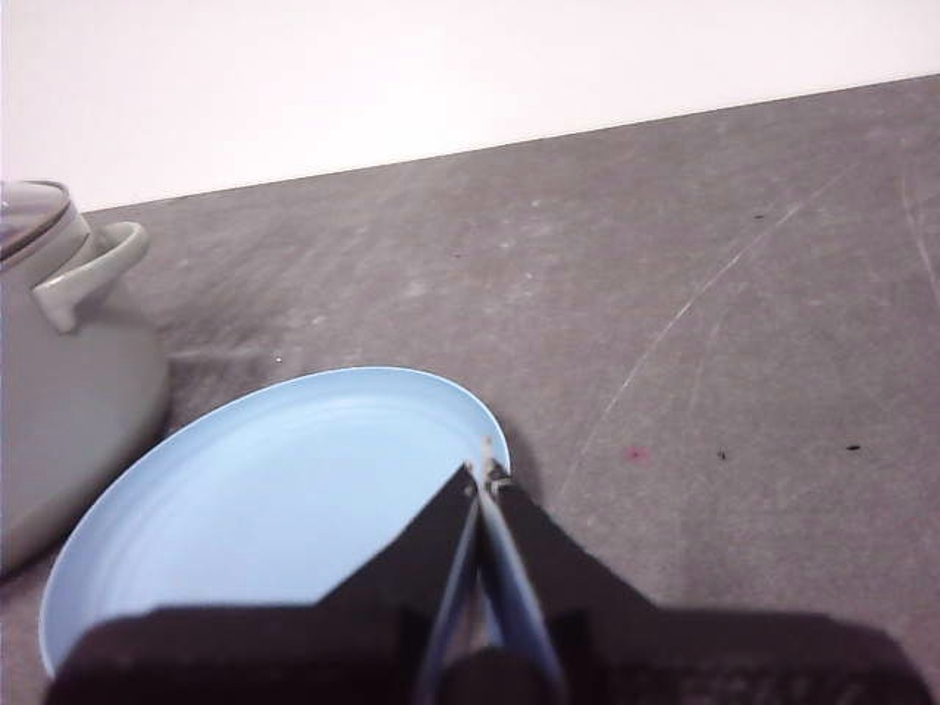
> Ignoring the half of the frame that the lid is in, which half remains to look at, right or left? Format: JSON
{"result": "right"}
> Would a rightward sideways sweep of the gripper, in the camera's view, be the direction that could clip the lid? Format: JSON
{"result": "no"}
